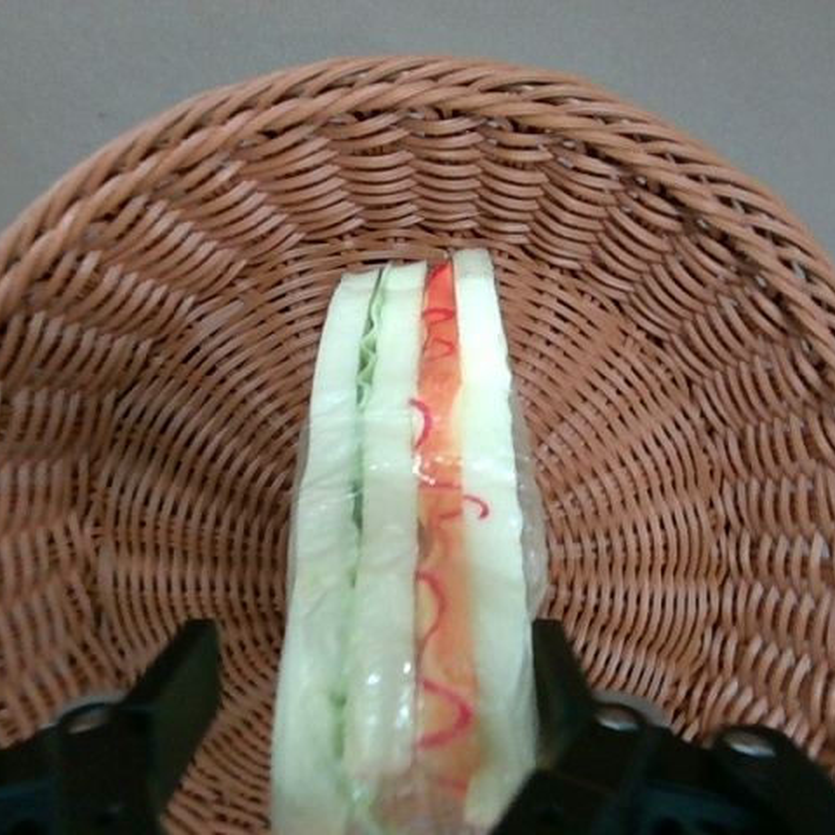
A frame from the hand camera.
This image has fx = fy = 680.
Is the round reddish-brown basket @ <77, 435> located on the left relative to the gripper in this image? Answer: Yes.
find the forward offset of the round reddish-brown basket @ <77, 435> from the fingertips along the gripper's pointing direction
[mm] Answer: Around 59 mm.
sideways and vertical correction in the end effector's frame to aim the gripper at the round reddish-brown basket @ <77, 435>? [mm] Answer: 100 mm left, 40 mm up.
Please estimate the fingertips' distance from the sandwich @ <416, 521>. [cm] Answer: Around 3.7 cm.
